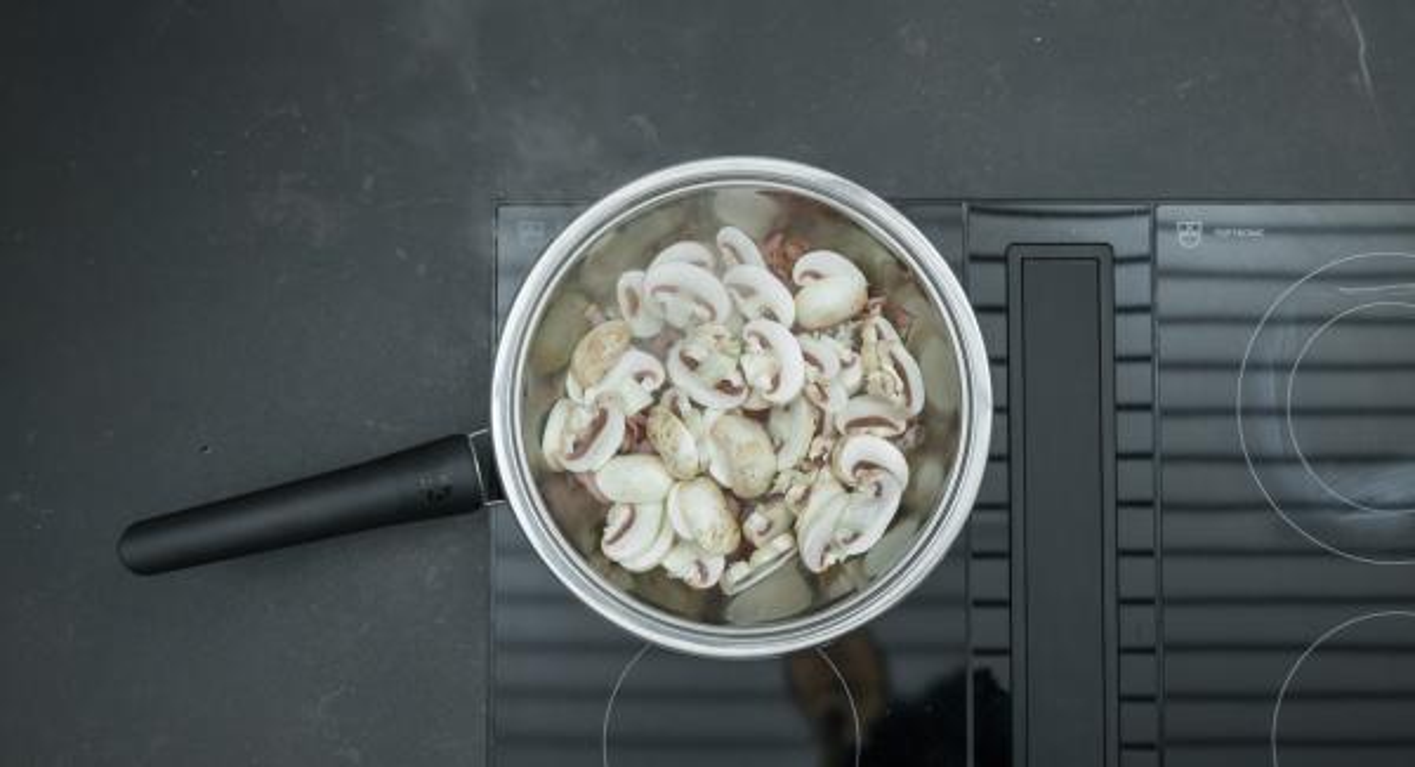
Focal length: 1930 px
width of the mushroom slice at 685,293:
4.5 cm
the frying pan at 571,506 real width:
22.7 cm
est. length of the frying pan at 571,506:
43.2 cm
